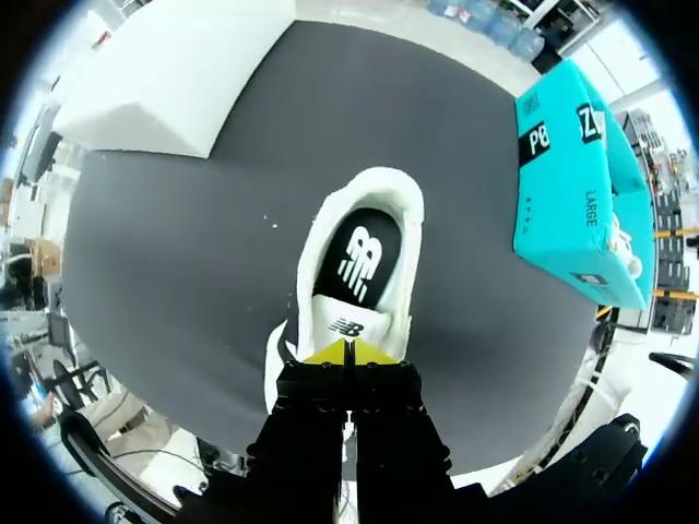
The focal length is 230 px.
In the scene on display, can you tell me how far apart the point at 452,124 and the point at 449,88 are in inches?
2.84

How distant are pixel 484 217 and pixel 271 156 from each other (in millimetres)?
265

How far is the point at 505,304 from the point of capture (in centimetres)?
25.7

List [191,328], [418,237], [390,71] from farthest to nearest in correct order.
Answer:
1. [390,71]
2. [191,328]
3. [418,237]

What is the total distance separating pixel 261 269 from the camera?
0.230 m

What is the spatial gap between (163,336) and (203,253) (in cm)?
13.6

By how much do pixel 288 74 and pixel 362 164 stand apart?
173 millimetres

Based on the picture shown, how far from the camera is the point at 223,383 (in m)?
0.224

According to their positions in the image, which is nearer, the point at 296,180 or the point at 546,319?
the point at 296,180

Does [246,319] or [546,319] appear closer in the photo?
[246,319]

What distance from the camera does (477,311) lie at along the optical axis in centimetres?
25.3

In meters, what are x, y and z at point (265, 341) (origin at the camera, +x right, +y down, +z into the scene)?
(-0.094, 0.092, 0.230)

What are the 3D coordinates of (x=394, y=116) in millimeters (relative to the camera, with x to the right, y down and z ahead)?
(53, -174, 244)

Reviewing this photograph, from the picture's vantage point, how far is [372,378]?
0.080 meters

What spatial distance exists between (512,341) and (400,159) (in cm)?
29.3

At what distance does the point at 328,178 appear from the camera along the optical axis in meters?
0.237

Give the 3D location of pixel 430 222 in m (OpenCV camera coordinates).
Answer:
(0.089, -0.040, 0.247)

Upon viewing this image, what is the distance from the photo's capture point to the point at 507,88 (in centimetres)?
26.1

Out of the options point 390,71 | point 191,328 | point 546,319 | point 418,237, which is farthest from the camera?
point 546,319

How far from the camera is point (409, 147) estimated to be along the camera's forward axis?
0.245 m

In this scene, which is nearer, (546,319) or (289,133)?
(289,133)

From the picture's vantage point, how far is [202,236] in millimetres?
225

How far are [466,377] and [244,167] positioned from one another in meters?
0.382
